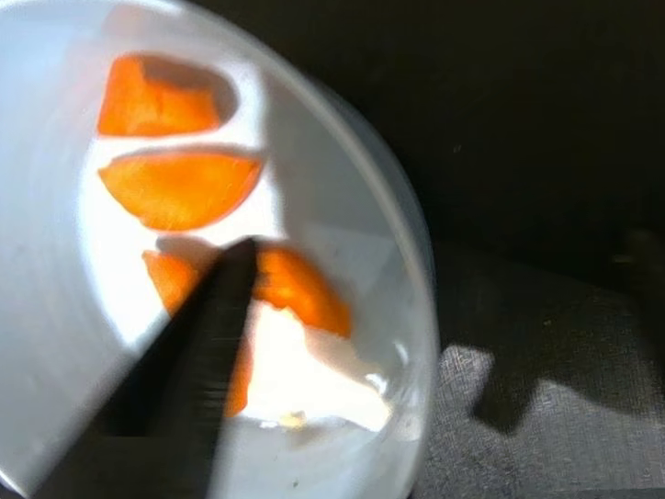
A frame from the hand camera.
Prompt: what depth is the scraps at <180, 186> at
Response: Around 12.8 cm

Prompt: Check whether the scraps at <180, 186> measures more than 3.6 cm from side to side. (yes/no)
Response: No

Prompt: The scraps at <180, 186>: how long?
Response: Around 3.3 cm

